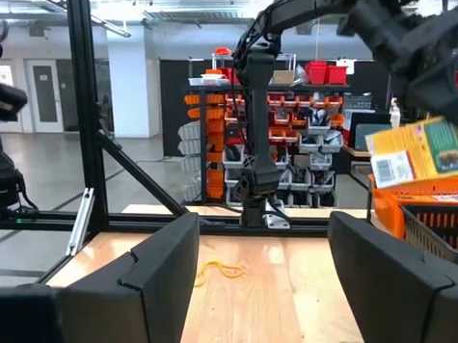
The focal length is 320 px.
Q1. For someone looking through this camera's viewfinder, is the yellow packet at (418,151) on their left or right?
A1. right

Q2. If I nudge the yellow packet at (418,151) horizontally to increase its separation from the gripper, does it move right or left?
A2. right

